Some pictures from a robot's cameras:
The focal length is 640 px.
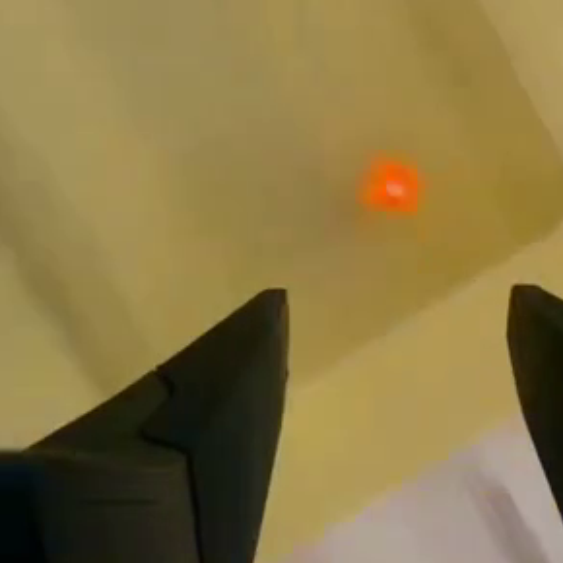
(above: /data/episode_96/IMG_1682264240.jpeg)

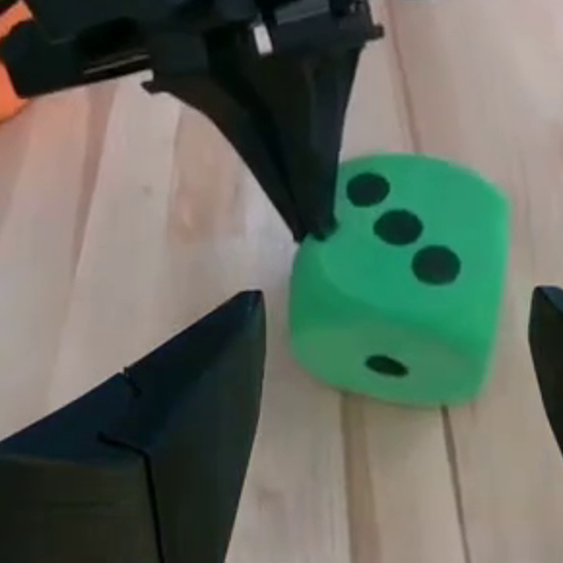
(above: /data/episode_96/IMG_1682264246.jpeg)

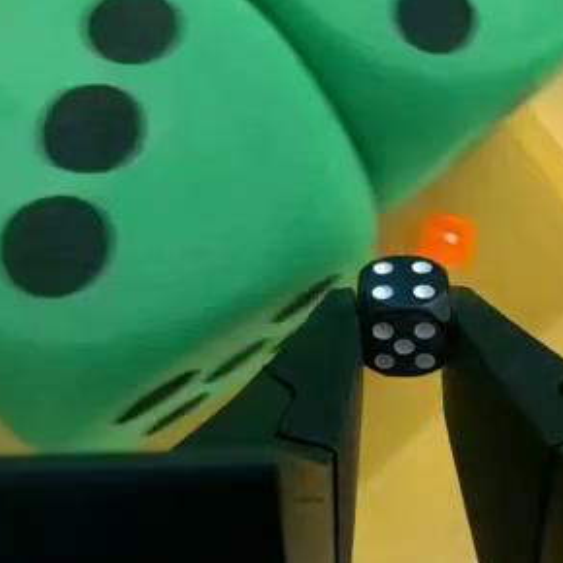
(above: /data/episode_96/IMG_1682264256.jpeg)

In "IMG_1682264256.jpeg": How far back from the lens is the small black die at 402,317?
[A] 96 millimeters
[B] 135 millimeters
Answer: A
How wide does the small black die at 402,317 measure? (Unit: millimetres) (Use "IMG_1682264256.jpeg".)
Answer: 14 millimeters
